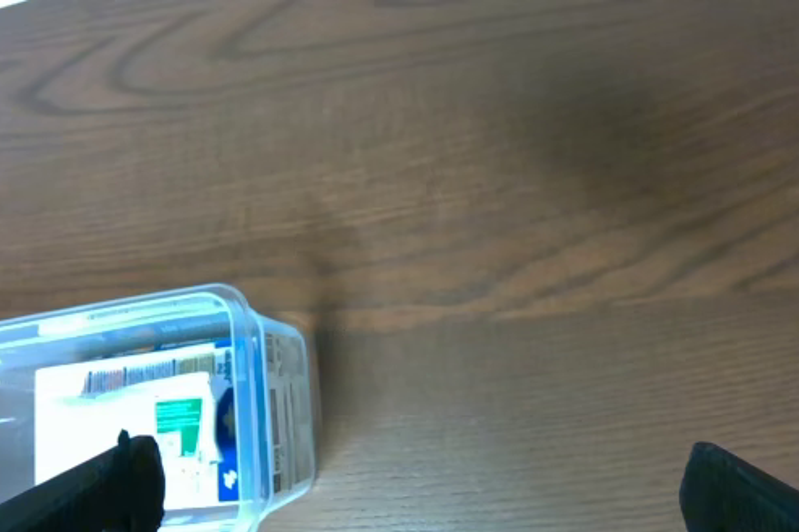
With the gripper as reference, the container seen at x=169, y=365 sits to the left.
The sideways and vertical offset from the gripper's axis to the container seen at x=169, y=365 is 6.1 in to the left and 4.0 in down.
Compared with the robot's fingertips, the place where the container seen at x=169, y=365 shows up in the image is higher.
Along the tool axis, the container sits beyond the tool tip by 7.7 in.
